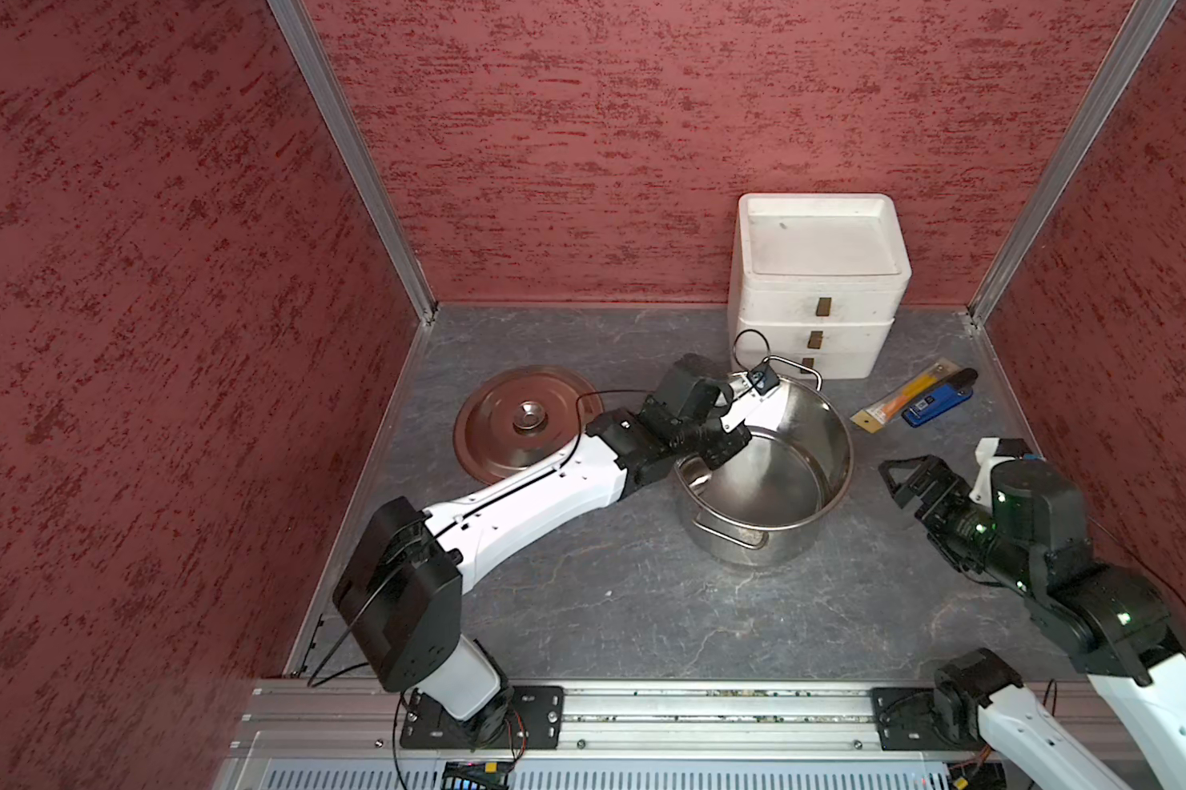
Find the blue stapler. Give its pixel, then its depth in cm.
(958, 386), 106.2 cm
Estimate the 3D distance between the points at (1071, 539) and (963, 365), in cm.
71.4
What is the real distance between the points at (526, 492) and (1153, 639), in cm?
51.2
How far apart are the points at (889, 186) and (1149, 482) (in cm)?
60.9
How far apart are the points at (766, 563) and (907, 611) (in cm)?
21.2
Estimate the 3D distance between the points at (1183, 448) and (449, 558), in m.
0.914
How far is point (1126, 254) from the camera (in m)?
0.872
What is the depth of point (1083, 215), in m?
0.968
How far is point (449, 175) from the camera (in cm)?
103.1
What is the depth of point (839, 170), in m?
1.018
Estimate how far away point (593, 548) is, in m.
0.901
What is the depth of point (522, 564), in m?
0.885
